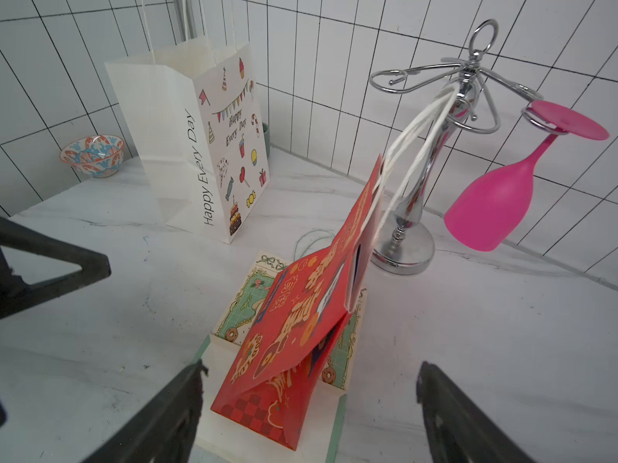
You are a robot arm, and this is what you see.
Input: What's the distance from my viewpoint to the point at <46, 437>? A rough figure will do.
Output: That's 12 inches.
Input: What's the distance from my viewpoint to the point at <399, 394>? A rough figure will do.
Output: That's 13 inches.
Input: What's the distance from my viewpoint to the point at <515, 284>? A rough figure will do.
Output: That's 19 inches.
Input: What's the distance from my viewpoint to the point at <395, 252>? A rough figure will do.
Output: That's 19 inches.
